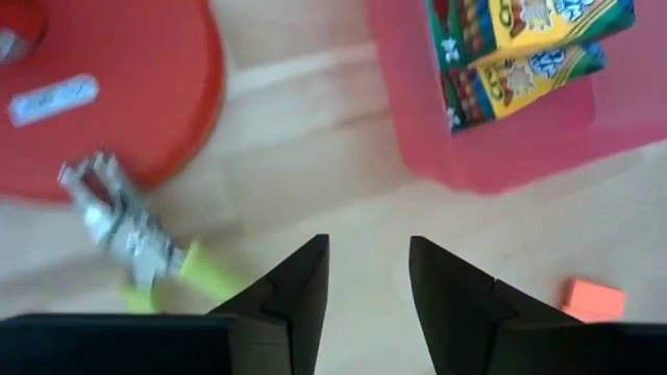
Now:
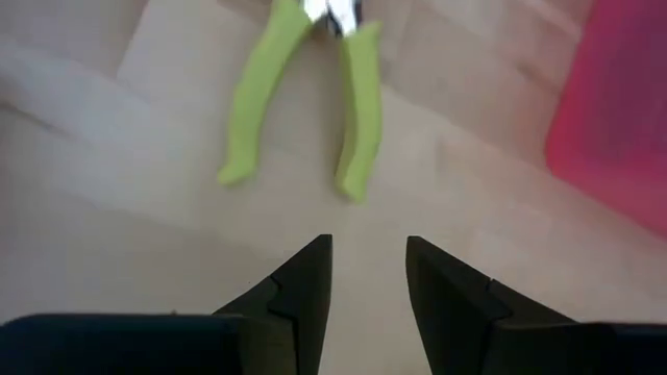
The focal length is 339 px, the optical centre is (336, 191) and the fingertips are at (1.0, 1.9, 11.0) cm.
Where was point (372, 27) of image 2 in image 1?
[193, 249]
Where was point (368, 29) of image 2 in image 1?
[190, 253]
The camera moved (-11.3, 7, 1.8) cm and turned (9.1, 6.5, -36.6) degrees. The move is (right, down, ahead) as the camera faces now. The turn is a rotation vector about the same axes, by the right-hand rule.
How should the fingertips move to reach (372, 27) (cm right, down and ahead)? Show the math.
Match in image 1: (193, 249)
Lens distortion: small
Without the rotation = (193, 249) rotated by (-9.1, -6.5, 36.6) degrees = (120, 189)
Disparity in x = 120 − 372 = -252 px
Pixels from centre = 120 − 336 = -216 px
Depth = (focal length × move right − pixels from centre × move ahead) / disparity = (339 × (-11.3) − (-216) × 1.8) / (-252) = (-3830.7 − (-388.8)) / (-252) = -3441.9 / (-252) = 13.7 cm
Right of the camera = (x − centre x) × depth / focal length = (372 − 336) × 13.7 / 339 = 1.5 cm
Down from the camera = (y − centre y) × depth / focal length = (27 − 191) × 13.7 / 339 = -6.6 cm
From the fingertips = (right, down, depth) − fingertips = (1.5, -6.6, 13.7) − (1.0, 1.9, 11.0) = (0.5, -8.5, 2.7) cm
Would the fingertips close on that exact spot? no
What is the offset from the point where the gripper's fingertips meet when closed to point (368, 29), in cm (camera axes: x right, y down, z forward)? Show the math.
Match in image 1: (190, 253)
Lens distortion: small
Without the rotation = (190, 253) rotated by (-9.1, -6.5, 36.6) degrees = (114, 190)
Disparity in x = 114 − 368 = -254 px
Pixels from centre = 114 − 336 = -222 px
Depth = (focal length × move right − pixels from centre × move ahead) / disparity = (339 × (-11.3) − (-222) × 1.8) / (-254) = (-3830.7 − (-399.6)) / (-254) = -3431.1 / (-254) = 13.5 cm
Right of the camera = (x − centre x) × depth / focal length = (368 − 336) × 13.5 / 339 = 1.3 cm
Down from the camera = (y − centre y) × depth / focal length = (29 − 191) × 13.5 / 339 = -6.5 cm
From the fingertips = (right, down, depth) − fingertips = (1.3, -6.5, 13.5) − (1.0, 1.9, 11.0) = (0.3, -8.4, 2.5) cm
Would the fingertips close on that exact spot? no
